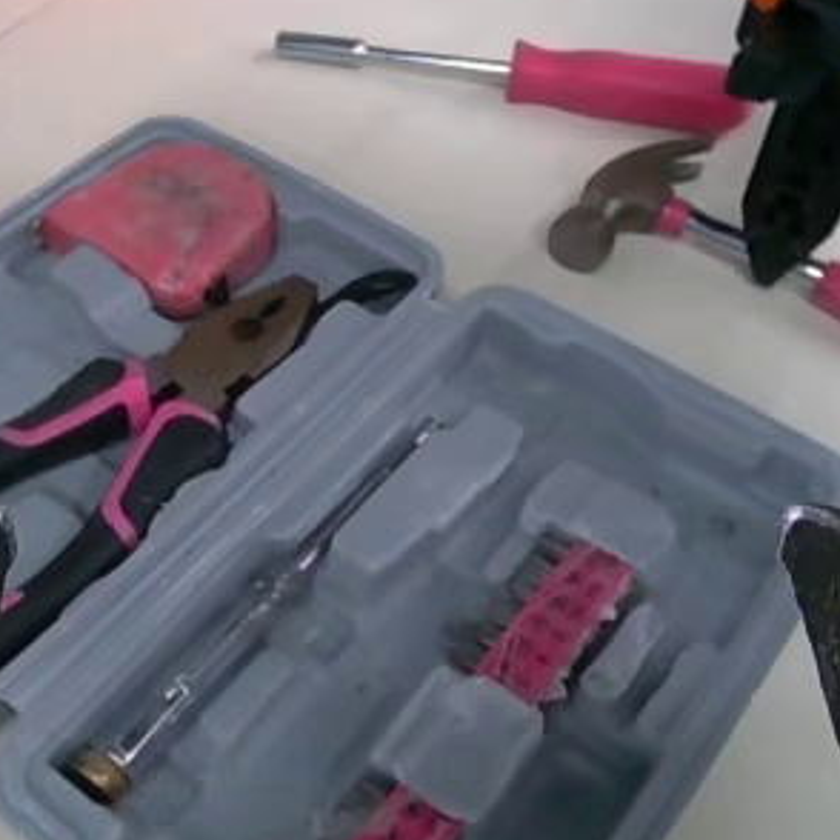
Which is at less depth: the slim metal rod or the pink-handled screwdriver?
The slim metal rod.
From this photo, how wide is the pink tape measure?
Around 6.1 centimeters.
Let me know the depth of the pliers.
Around 29.8 centimeters.
